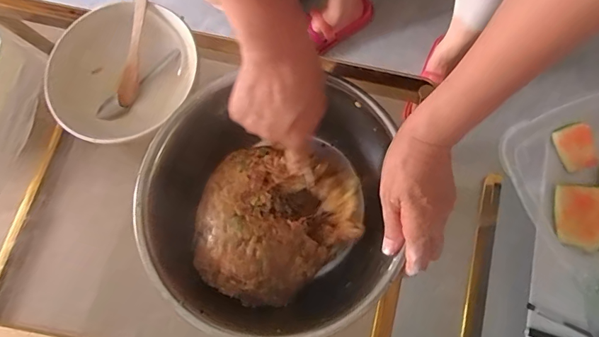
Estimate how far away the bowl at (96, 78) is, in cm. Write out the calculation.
Opposite edges: (44, 72), (197, 72)
True size ≈ 19.4 cm
Size in the image = 197 - 44 = 153 px
Focal length ≈ 410 px
Depth = focal length × true size / size in the image = 410 × 19.4 / 153 = 52.0 cm
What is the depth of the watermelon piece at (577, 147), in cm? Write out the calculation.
Opposite edges: (567, 124), (582, 169)
True size ≈ 6.4 cm
Size in the image = √((582 - 567)² + (169 - 124)²) = 47 px
Depth = focal length × true size / size in the image = 410 × 6.4 / 47 = 55.8 cm
